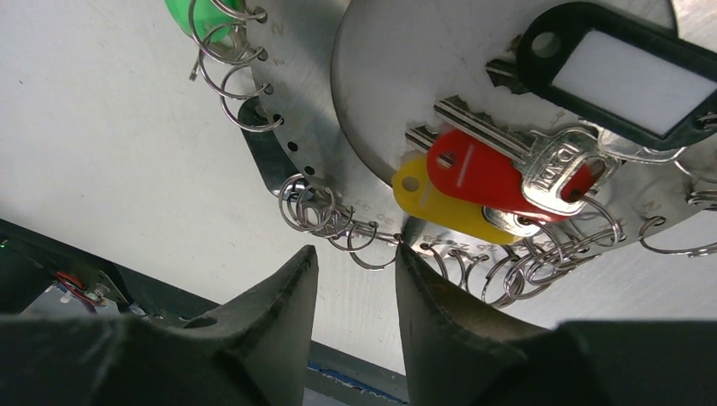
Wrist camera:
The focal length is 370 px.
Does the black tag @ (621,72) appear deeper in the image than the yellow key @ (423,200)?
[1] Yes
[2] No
2
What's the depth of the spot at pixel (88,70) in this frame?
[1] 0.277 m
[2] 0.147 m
2
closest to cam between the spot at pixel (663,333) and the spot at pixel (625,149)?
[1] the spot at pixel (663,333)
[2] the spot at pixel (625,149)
1
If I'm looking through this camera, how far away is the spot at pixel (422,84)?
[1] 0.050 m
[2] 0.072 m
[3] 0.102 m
3
